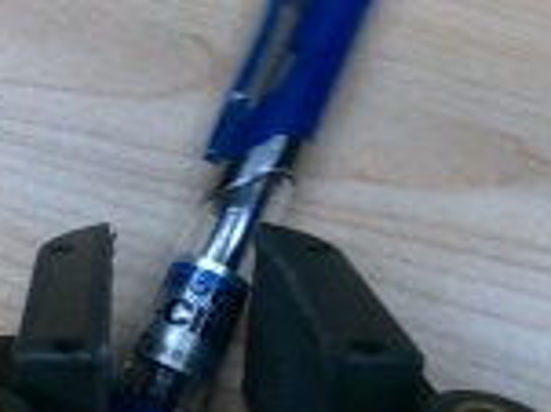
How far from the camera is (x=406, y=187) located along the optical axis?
0.413 ft

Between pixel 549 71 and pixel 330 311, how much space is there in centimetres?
7.4

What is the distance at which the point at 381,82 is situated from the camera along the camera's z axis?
0.433ft

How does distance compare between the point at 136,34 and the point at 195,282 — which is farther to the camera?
the point at 136,34

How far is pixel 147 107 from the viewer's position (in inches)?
4.95

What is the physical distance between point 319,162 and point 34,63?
0.048 meters

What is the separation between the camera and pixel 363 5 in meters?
0.128

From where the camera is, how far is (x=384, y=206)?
0.407ft

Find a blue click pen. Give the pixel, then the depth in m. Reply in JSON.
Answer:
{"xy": [301, 5], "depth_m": 0.124}

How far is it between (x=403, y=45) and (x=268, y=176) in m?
0.039

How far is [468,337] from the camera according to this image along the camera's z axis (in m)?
0.118

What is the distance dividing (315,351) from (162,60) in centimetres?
6.8

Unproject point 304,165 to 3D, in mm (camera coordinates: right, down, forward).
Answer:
(4, -6, 125)

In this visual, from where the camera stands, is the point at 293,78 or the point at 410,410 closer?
the point at 410,410

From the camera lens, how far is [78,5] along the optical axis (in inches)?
5.17

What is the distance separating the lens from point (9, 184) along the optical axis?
0.388 feet

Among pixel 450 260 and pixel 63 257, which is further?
pixel 450 260

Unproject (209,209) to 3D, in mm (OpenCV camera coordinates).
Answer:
(-9, 1, 113)
